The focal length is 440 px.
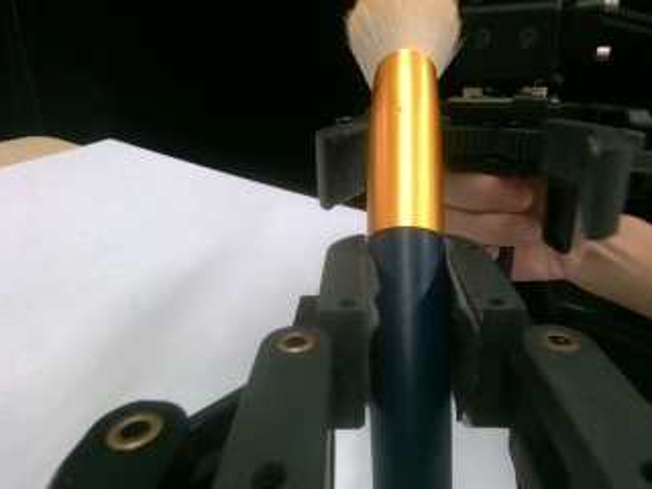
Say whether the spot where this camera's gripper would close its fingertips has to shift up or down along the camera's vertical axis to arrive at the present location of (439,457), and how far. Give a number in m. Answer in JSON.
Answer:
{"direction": "down", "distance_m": 0.029}

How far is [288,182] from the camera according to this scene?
1.142m

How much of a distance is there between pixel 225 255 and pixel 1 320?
0.525 feet

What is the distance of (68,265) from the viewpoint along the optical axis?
1.111ft

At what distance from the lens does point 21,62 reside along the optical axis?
1220 millimetres

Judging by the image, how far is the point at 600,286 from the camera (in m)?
0.326

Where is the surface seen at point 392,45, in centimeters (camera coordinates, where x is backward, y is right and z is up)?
(-9.9, 1.5, 4.5)

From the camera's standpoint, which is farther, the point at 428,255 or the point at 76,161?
the point at 76,161

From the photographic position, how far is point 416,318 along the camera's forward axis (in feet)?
0.251

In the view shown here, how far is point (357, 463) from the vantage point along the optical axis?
0.233 meters

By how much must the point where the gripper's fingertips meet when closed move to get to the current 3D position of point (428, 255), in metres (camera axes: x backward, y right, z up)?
(0.032, 0.000, 0.005)

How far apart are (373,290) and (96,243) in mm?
351

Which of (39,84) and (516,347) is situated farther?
(39,84)

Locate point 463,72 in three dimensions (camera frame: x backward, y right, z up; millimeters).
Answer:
(-203, 65, 81)

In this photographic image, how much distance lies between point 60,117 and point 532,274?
142.2 centimetres

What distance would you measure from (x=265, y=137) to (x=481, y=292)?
3.569 feet

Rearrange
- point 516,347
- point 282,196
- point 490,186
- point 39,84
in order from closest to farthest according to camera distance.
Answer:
1. point 516,347
2. point 490,186
3. point 282,196
4. point 39,84

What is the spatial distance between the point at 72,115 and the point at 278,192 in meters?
1.027

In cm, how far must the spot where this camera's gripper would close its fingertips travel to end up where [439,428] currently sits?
4.5

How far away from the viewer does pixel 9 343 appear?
26.3cm

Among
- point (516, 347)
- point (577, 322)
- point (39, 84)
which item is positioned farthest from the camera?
point (39, 84)

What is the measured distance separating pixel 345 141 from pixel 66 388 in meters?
0.207

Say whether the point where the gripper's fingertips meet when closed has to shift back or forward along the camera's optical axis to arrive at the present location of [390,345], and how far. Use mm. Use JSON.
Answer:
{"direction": "back", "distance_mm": 36}

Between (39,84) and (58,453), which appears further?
(39,84)

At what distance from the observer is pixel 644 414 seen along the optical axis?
45 mm

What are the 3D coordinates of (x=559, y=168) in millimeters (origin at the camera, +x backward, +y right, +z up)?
(-139, 77, 25)

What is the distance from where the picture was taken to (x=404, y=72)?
9.5 cm
